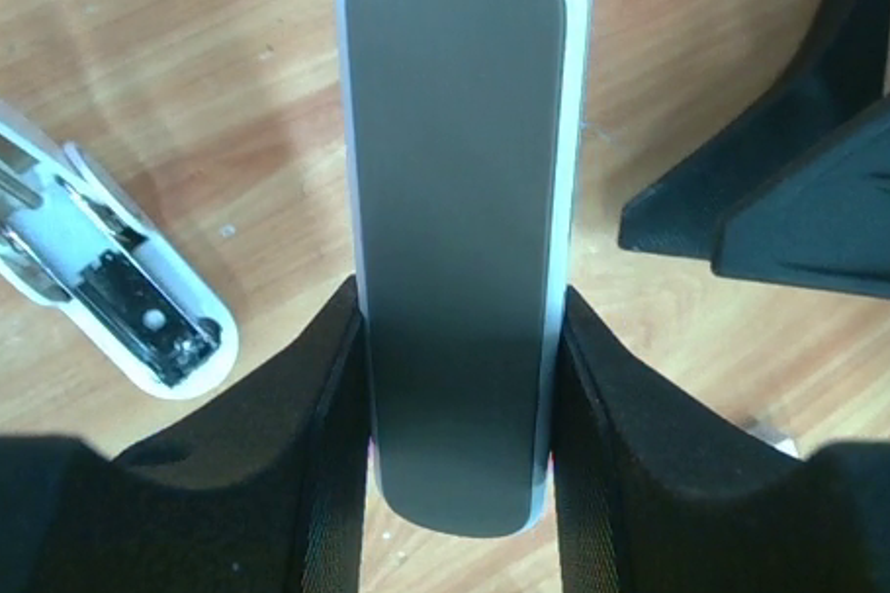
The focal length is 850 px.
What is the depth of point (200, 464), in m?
0.07
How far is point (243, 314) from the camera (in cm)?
21.5
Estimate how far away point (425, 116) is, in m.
0.09
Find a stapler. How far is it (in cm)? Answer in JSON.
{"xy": [466, 204], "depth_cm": 10.0}
